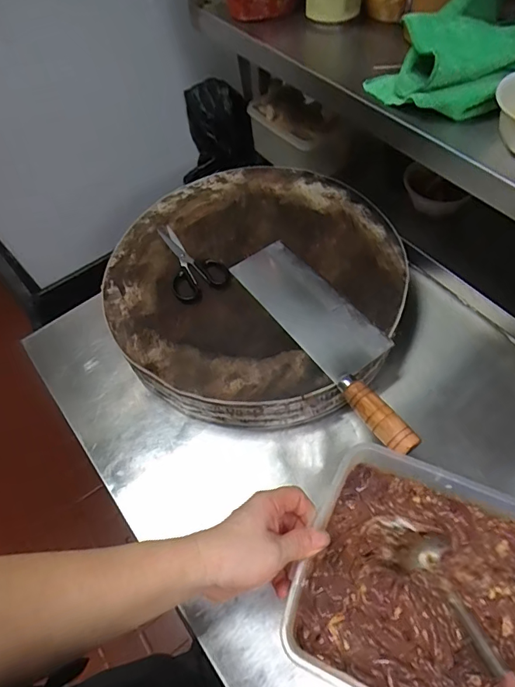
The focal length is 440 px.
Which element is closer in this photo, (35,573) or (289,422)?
(35,573)

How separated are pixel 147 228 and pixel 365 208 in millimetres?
333

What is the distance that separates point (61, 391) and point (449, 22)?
637mm

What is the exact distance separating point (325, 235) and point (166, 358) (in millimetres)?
293

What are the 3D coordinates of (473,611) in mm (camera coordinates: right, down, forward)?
(199, 246, 406)

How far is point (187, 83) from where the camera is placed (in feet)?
3.10

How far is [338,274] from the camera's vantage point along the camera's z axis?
60.8cm

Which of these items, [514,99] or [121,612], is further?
[514,99]

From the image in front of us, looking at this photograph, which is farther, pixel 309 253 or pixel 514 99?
pixel 309 253

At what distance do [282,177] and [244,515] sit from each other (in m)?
0.53

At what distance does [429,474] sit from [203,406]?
0.867ft

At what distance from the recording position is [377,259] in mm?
608

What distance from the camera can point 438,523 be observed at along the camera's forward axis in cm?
44.8

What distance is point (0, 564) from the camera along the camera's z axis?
0.33 m

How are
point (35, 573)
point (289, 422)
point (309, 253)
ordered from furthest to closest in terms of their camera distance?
point (309, 253), point (289, 422), point (35, 573)

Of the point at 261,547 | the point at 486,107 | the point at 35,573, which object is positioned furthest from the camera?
the point at 486,107

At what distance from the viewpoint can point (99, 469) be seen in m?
0.57

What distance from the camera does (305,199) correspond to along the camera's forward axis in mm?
687

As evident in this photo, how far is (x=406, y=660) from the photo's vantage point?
39.8cm

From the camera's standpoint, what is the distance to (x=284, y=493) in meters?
0.44

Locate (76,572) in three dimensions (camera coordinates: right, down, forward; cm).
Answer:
(-13.8, 17.4, 33.7)

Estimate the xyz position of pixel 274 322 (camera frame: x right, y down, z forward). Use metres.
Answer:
(0.021, -0.027, 0.571)

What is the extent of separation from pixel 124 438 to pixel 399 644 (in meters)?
0.39
